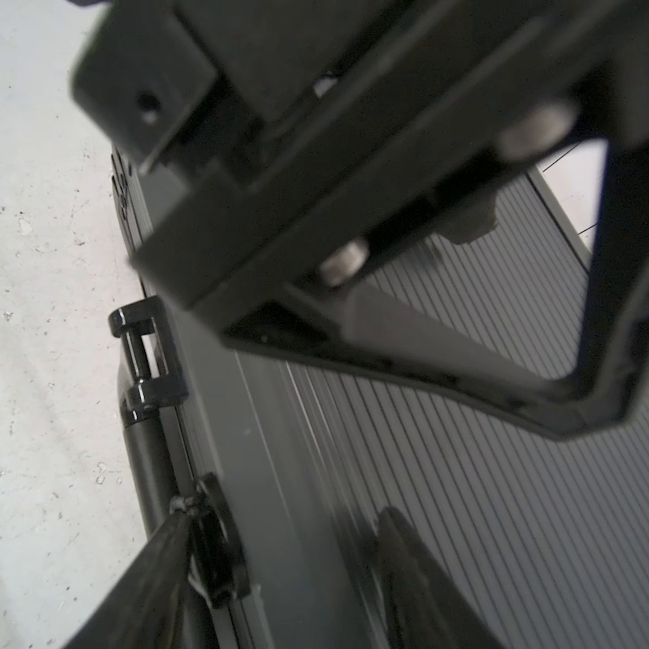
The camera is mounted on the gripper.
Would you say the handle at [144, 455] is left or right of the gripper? Left.
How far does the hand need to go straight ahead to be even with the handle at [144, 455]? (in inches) 1.6 inches.
